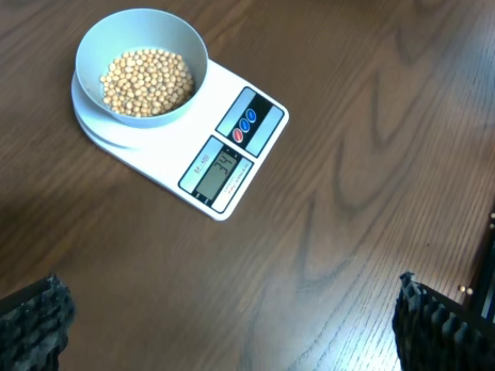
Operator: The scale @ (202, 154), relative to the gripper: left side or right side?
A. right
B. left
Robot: B
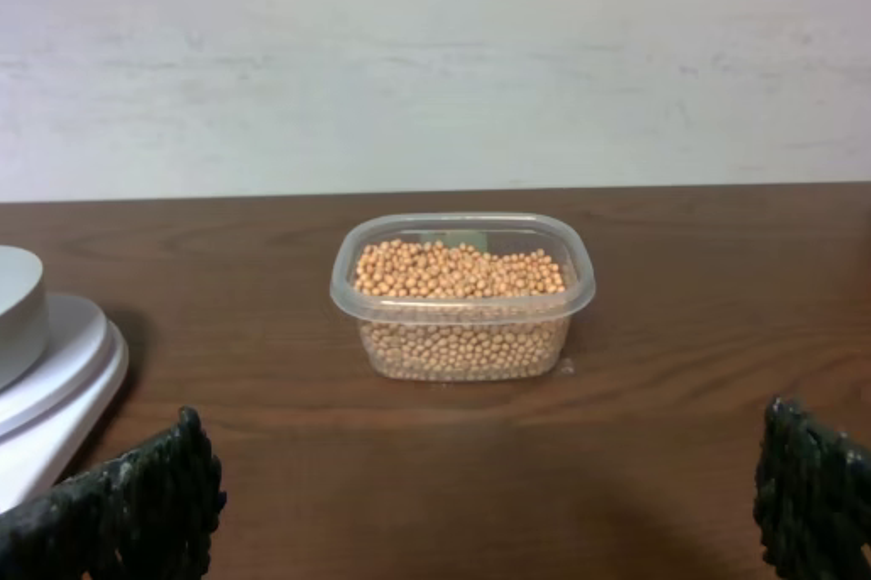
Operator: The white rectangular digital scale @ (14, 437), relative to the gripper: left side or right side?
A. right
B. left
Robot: B
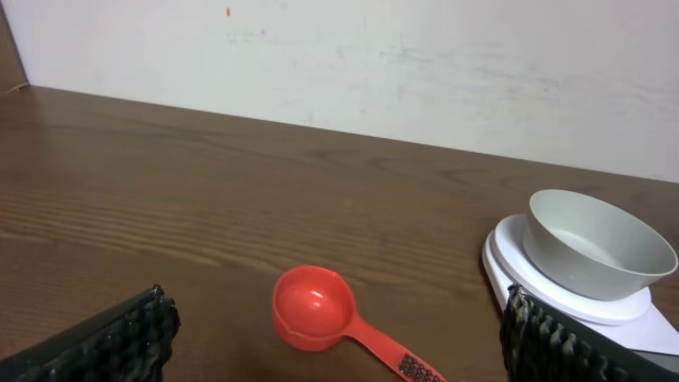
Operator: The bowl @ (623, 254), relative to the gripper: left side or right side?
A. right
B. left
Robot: A
